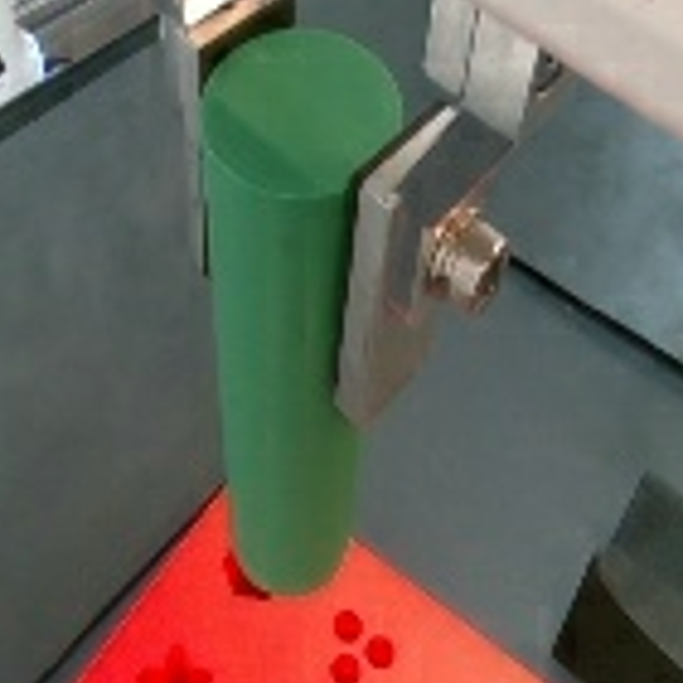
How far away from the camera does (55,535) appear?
0.42m

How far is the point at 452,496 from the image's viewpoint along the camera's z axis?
1.691ft

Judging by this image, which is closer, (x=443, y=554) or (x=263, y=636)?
(x=263, y=636)

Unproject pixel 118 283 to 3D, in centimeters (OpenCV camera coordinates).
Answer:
(-13.8, -2.7, 46.2)

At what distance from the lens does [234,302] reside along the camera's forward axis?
13.2 cm

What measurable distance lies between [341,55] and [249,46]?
0.051 ft

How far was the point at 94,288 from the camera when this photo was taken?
0.45 meters

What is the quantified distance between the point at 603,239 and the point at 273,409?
0.53 m

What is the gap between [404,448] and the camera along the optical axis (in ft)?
1.76

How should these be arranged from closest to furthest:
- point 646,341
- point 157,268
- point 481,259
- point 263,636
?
1. point 481,259
2. point 263,636
3. point 157,268
4. point 646,341

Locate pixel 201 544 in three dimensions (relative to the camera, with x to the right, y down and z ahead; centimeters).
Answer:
(-7.9, 8.6, 41.6)

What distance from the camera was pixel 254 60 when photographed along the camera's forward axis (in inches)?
5.07

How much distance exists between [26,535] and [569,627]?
12.26 inches

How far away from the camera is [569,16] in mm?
77

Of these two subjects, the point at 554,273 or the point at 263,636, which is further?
the point at 554,273

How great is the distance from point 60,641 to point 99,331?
0.14 m

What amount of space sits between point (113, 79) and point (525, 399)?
0.33 meters

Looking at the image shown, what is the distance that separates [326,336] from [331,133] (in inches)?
1.02

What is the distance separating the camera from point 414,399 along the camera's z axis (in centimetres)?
56.3

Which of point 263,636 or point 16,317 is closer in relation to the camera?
point 263,636

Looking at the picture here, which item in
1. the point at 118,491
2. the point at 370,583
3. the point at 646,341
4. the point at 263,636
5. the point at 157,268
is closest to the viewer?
the point at 263,636

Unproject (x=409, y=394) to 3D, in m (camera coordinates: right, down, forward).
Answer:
(0.049, 0.030, 0.567)

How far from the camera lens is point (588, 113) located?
64.2cm
